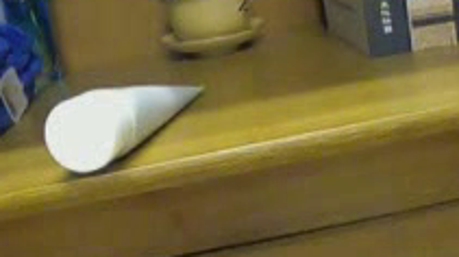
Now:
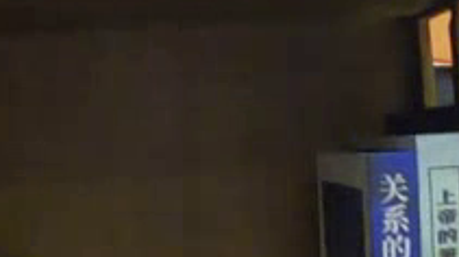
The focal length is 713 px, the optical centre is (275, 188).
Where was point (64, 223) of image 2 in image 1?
out of view
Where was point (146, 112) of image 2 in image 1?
out of view
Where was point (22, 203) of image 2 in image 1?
out of view
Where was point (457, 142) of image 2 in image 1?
out of view
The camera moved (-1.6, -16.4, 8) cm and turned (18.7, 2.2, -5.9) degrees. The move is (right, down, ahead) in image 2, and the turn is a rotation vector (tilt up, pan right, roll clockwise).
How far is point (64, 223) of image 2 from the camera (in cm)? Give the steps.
Match in image 1: out of view, so can't triangulate
Depth ≈ 61.6 cm
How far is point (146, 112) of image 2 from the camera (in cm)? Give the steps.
Match in image 1: out of view, so can't triangulate
Depth ≈ 62.4 cm
